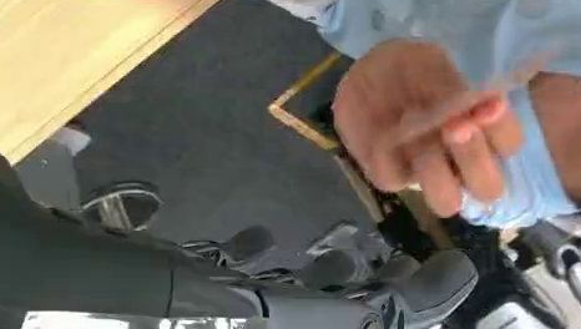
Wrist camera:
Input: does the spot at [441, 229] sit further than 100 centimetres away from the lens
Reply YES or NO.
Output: YES
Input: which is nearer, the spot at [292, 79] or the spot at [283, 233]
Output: the spot at [292, 79]
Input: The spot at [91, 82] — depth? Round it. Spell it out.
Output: fifty-six centimetres
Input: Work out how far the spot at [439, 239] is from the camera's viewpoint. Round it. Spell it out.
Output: two hundred eight centimetres
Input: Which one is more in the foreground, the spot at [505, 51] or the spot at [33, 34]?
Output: the spot at [33, 34]
